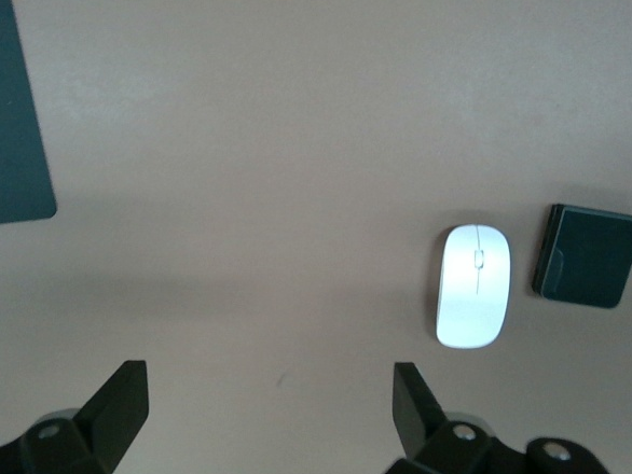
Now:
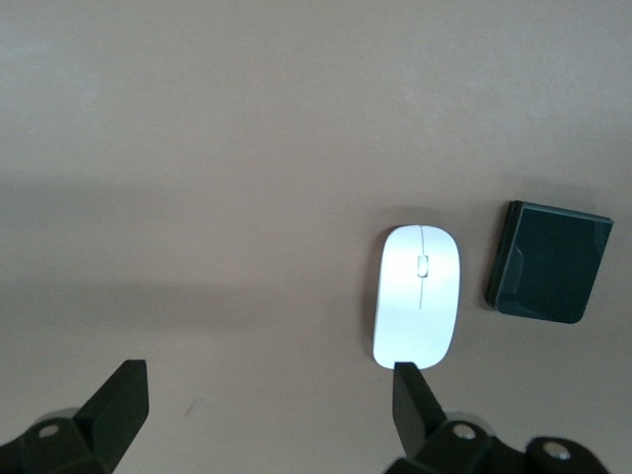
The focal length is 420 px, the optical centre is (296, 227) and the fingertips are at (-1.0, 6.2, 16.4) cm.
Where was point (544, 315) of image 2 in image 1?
[584, 301]
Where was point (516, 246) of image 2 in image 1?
[558, 242]
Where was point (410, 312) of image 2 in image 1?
[468, 298]
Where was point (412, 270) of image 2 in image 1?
[470, 262]
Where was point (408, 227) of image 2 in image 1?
[465, 227]
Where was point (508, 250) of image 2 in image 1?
[551, 246]
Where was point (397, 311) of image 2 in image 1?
[456, 296]
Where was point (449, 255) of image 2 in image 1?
[501, 250]
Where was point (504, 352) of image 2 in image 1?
[549, 334]
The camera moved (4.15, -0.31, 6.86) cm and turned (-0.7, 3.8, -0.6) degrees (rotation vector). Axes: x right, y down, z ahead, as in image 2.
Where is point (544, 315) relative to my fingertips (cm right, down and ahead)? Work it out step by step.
Match in image 1: (584, 301)
Lens distortion: small
With the camera's turn undone = (584, 301) rotated by (0.7, -3.8, 0.6) degrees = (544, 296)
Shift in y = 296 - 315 = -19 px
Pixels from centre = 296 - 227 = 69 px
Depth = (focal length * move down - pixels from centre * move ahead) / shift = (420 * (-0.31) - 69 * 6.86) / (-19) = (-130.2 - 473.34) / (-19) = -603.54 / (-19) = 31.8 cm
Right of the camera ~ 19.0 cm
Down from the camera ~ 6.7 cm
From the fingertips = (right, down, depth) - fingertips = (19.0, 6.7, 31.8) - (-1.0, 6.2, 16.4) = (20.0, 0.5, 15.4) cm
Between the fingers? no
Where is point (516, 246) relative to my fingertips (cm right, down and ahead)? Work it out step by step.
Match in image 1: (558, 242)
Lens distortion: small
With the camera's turn undone = (558, 242) rotated by (0.7, -3.8, 0.6) degrees = (521, 239)
Shift in y = 239 - 246 = -7 px, too small to triangulate
Depth ~ 29.9 cm
Right of the camera = (x - centre x) * depth / focal length = (516 - 296) * 29.9 / 420 = 15.7 cm
Down from the camera = (y - centre y) * depth / focal length = (246 - 227) * 29.9 / 420 = 1.4 cm
From the fingertips = (right, down, depth) - fingertips = (15.7, 1.4, 29.9) - (-1.0, 6.2, 16.4) = (16.7, -4.8, 13.5) cm
Between the fingers? no
